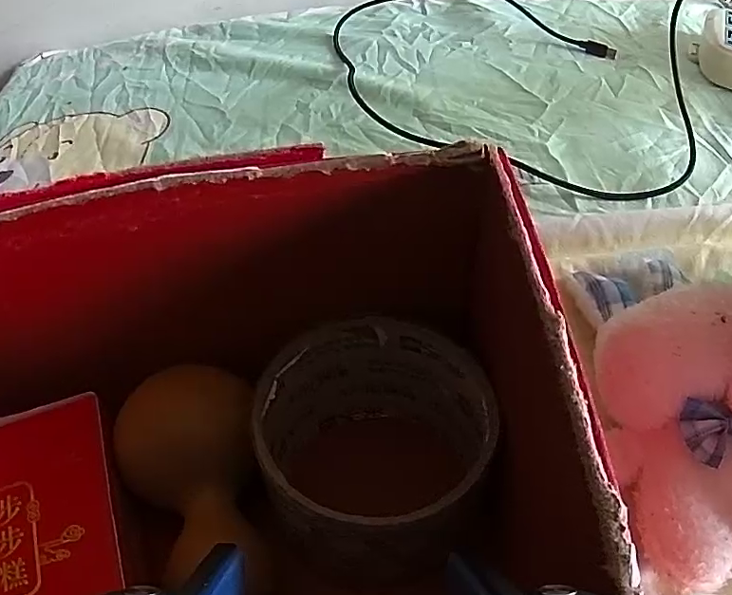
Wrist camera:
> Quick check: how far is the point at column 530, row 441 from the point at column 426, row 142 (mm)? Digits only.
272
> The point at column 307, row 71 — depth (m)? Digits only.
0.504
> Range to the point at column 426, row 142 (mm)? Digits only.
425
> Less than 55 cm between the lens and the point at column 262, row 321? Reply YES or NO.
YES
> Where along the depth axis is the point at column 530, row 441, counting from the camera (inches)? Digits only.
7.4
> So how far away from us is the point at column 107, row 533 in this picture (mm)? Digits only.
216
